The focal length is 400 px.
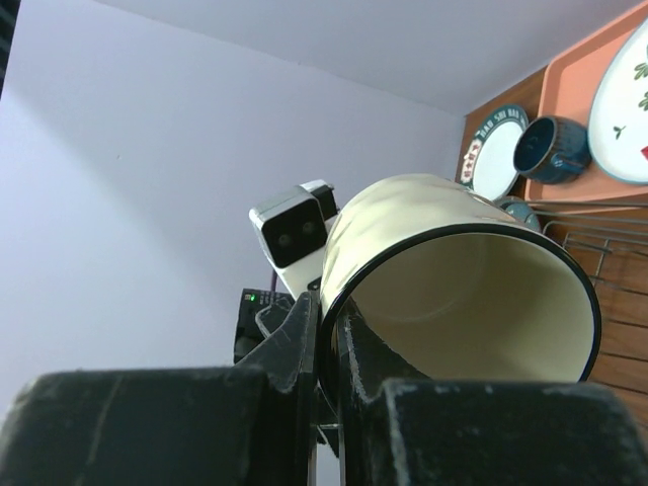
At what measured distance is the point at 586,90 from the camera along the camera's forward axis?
527mm

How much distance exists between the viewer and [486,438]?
0.030 meters

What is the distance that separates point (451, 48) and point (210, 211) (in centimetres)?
53.7

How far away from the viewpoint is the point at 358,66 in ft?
2.601

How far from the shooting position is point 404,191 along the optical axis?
0.146 meters

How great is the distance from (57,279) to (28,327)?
0.102 m

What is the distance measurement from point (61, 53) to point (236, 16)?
34.5 centimetres

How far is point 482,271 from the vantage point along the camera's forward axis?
17.0cm

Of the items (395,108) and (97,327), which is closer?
(97,327)

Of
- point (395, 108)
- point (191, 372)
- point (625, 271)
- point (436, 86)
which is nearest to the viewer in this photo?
point (191, 372)

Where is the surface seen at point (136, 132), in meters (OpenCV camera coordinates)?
(-0.385, -0.230, 0.775)

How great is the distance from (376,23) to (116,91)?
0.509 meters

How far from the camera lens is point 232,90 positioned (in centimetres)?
81.3

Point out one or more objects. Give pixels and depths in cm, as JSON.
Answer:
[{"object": "white fruit-marked plate", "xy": [623, 101], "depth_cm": 45.4}, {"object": "dark blue cup", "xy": [552, 149], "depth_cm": 47.6}]

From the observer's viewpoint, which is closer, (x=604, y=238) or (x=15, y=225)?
(x=604, y=238)

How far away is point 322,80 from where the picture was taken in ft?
2.785

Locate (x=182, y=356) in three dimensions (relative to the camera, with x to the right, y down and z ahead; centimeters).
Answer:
(-30.1, 21.6, 79.9)

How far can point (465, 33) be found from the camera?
24.52 inches
